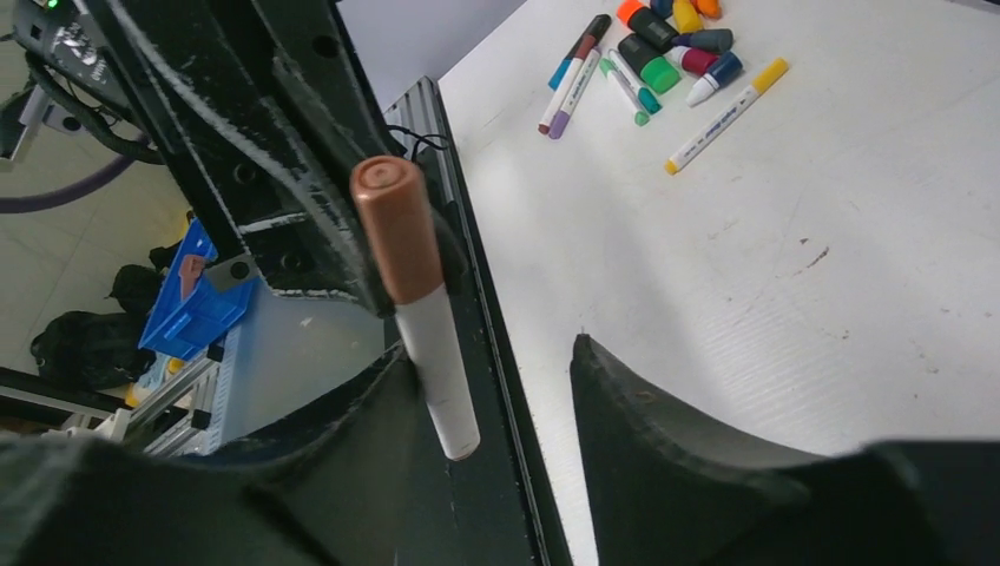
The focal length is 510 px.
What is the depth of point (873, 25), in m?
0.379
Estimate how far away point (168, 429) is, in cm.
80.2
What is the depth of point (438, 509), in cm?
41.9
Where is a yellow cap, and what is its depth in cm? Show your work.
Location: (772, 73)
Edges: (755, 89), (786, 62)
Size in pixels = sqrt((786 - 755)^2 + (89 - 62)^2) = 41 px
Real size ≈ 3.1 cm
Distance = focal length * real size / size in pixels = 510 * 3.1 / 41 = 38.6 cm
